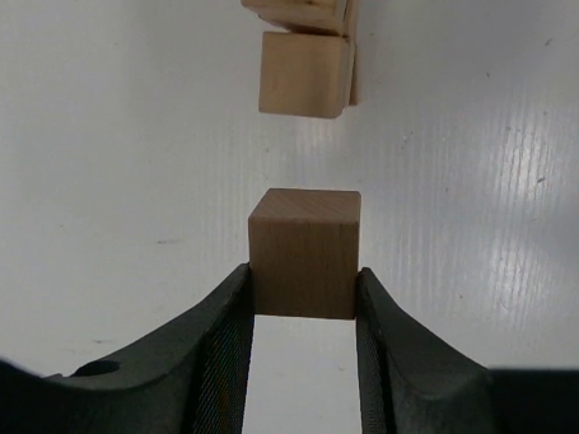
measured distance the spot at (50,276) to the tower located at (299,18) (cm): 25.8
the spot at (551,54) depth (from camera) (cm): 24.5
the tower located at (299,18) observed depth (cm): 15.9
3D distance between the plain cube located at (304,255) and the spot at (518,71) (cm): 18.2
